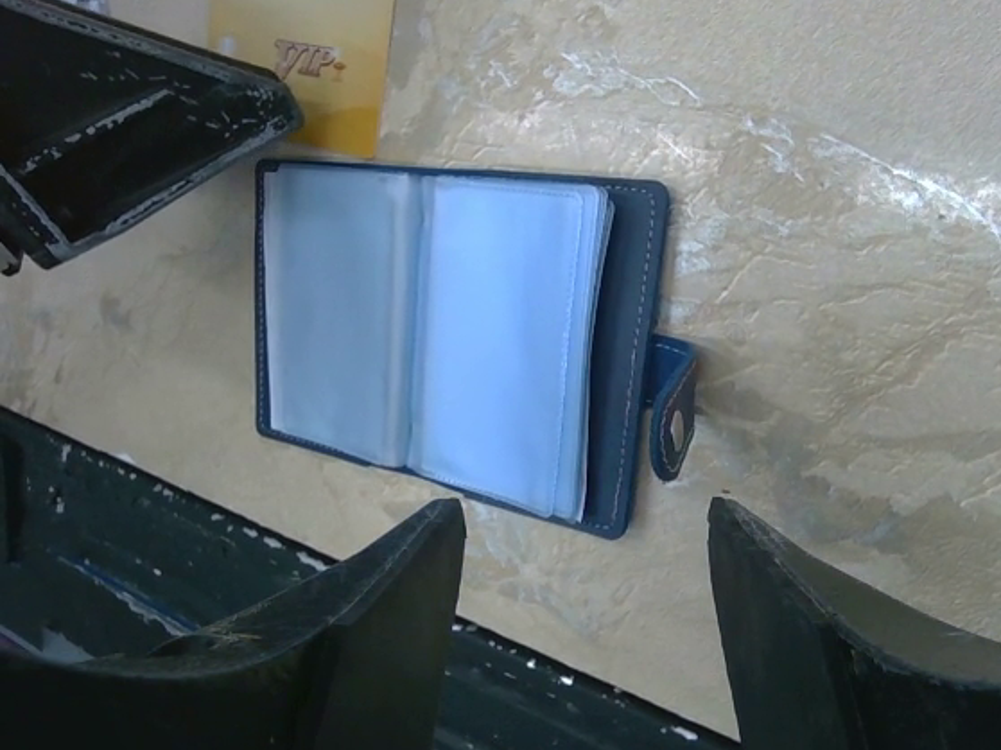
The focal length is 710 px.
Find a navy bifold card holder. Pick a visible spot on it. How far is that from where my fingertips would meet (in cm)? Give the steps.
Where the fingertips would meet: pixel (581, 515), depth ≈ 14.9 cm
Navy bifold card holder: pixel (456, 338), depth ≈ 21.8 cm
Ahead = object depth − fingertip depth = 21.8 − 14.9 = 6.9 cm
Right of the fingertips ≈ -3.9 cm
Down from the fingertips ≈ -4.7 cm
Straight-line distance = √(ahead² + right² + down²) = √(6.9² + (-3.9)² + (-4.7)²) = 9.2 cm
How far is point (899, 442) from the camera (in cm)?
17.8
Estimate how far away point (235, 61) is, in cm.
21.7
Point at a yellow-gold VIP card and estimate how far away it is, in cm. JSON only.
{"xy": [325, 42], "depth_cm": 23.2}
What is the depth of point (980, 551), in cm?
17.5
